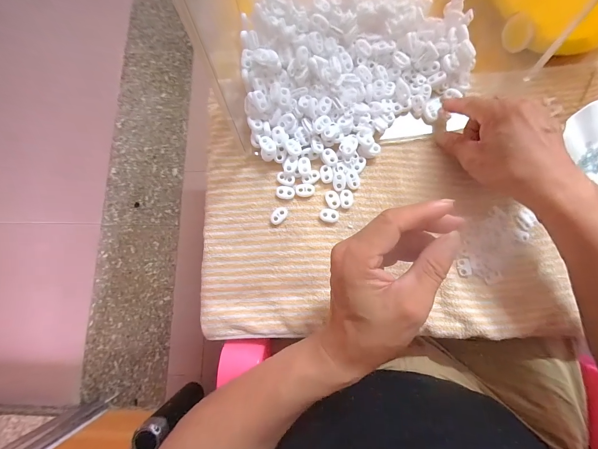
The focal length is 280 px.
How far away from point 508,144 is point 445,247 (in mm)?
138

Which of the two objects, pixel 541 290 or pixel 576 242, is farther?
pixel 541 290

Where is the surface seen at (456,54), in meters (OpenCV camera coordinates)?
(0.182, -0.197, 0.320)

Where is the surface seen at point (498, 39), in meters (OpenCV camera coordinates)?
(0.261, -0.241, 0.362)

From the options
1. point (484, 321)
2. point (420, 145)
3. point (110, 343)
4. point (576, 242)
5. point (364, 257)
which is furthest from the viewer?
point (110, 343)

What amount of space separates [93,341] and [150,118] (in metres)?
0.72

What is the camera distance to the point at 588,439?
0.34 m

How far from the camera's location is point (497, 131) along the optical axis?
0.26m

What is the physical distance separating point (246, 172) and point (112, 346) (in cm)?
77.0

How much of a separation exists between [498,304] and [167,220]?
2.799 ft

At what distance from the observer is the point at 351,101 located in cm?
32.2

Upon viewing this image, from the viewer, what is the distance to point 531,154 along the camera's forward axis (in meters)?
0.24

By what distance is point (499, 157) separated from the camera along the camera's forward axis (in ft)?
0.85

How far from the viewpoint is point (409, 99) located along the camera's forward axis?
33.4 cm

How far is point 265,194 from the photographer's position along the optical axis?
33.9 centimetres

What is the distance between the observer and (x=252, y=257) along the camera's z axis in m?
0.33

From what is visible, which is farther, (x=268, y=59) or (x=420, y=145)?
(x=420, y=145)

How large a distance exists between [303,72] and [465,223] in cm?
25.2

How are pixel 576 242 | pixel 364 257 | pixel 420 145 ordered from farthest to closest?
pixel 420 145, pixel 576 242, pixel 364 257

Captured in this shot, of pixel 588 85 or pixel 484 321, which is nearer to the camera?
pixel 484 321

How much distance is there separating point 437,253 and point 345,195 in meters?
0.15

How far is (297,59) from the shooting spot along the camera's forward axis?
30.9cm

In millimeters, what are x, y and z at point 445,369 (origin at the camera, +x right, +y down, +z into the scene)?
(184, 182, 348)
